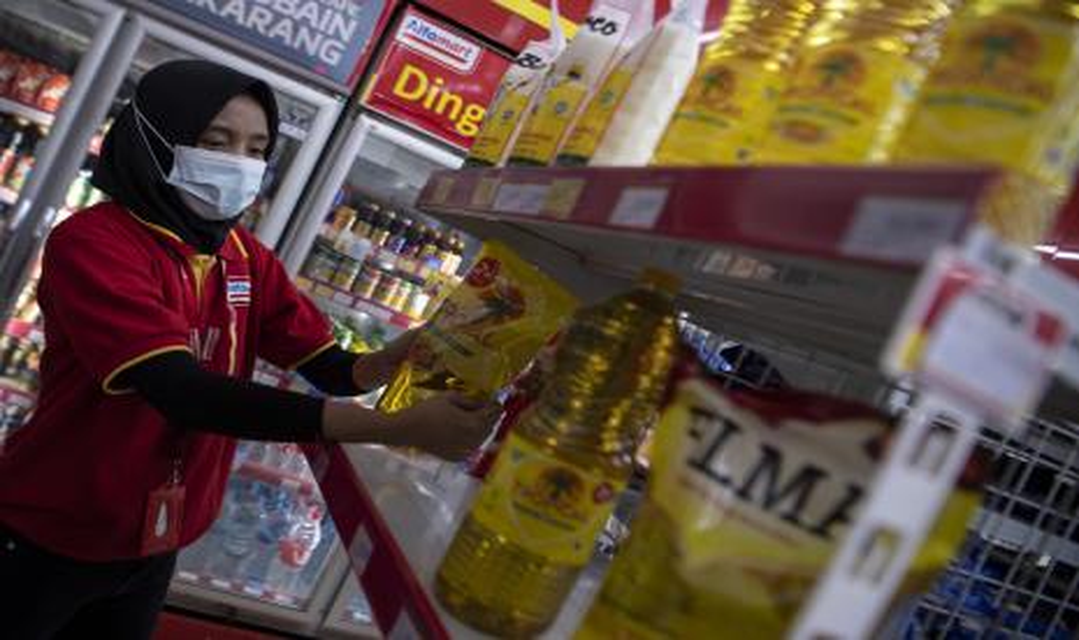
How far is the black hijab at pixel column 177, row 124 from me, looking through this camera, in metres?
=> The camera is 1.888 metres from the black hijab at pixel column 177, row 124.
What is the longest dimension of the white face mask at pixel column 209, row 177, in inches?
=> Probably 7.3 inches.
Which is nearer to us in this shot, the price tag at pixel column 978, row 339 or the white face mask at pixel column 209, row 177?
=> It looks like the price tag is nearer.
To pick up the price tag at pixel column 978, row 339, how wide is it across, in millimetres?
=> I'd put it at 91 millimetres.
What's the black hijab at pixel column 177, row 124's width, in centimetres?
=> I'd put it at 23.2 centimetres.
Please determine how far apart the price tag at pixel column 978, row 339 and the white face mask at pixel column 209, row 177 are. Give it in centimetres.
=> Looks like 121.9 centimetres.
